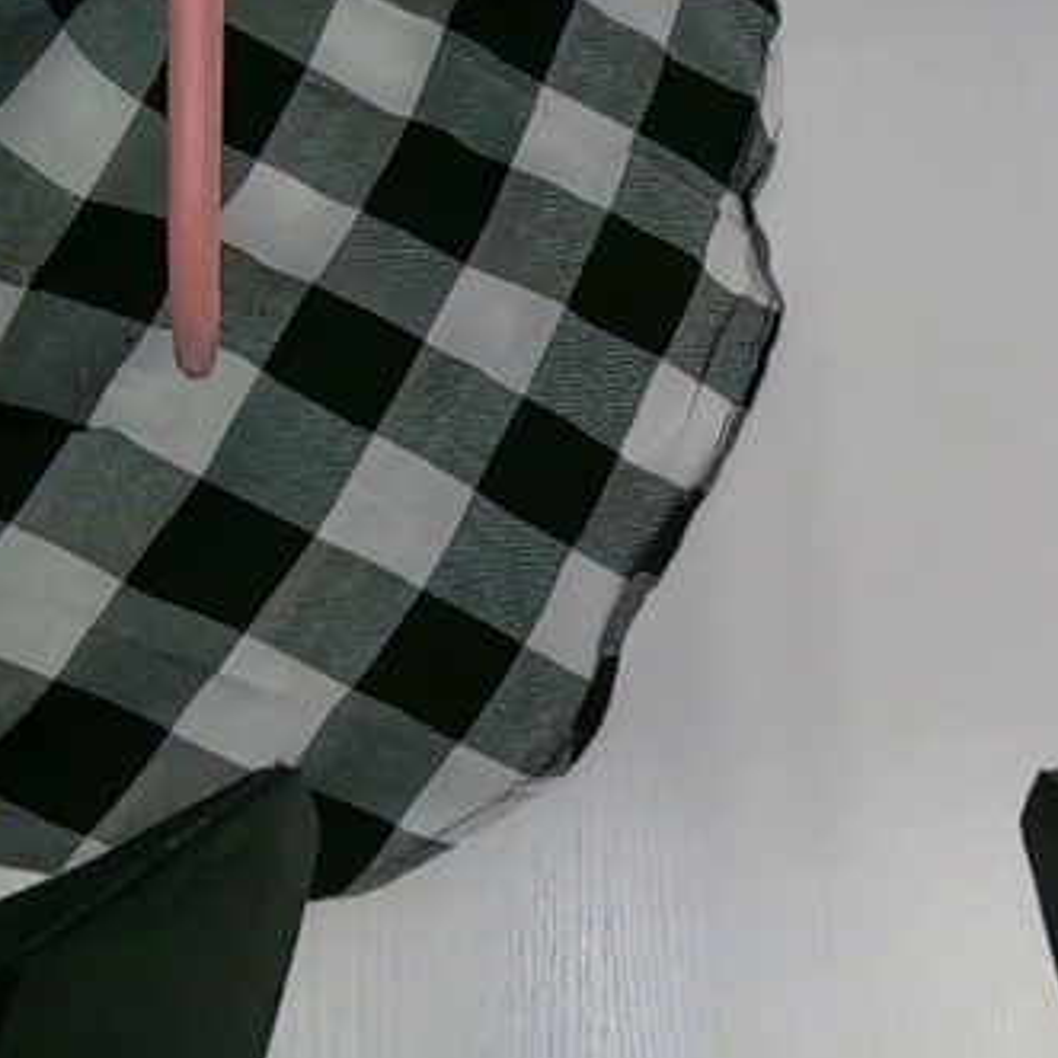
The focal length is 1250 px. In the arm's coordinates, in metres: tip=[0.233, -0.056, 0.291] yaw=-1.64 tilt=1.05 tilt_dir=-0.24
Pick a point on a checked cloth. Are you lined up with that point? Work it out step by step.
Checked cloth: pixel (4, 583)
Where the gripper would land if lowered straight down: (427, 818)
Gap right in the picture ~ -0.131 m
Gap up in the picture ~ 0.067 m
Picture right, in the arm's axes = (cos(yaw), sin(yaw)) = (cos(-1.64), sin(-1.64)) = (-0.069, -0.998)
Picture up, in the arm's axes = (-sin(yaw), cos(yaw)) = (0.998, -0.069)
Move = gap right * picture right + gap up * picture up = -0.131 * (-0.069, -0.998) + 0.067 * (0.998, -0.069) = (0.076, 0.126) m
New position = tip + move = (0.233, -0.056) + (0.076, 0.126) = (0.309, 0.070) m
Distance to move = sqrt(0.076**2 + 0.126**2) = 0.147 m
Lined up (within 0.02 m)? 0.147 >= 0.02, so no
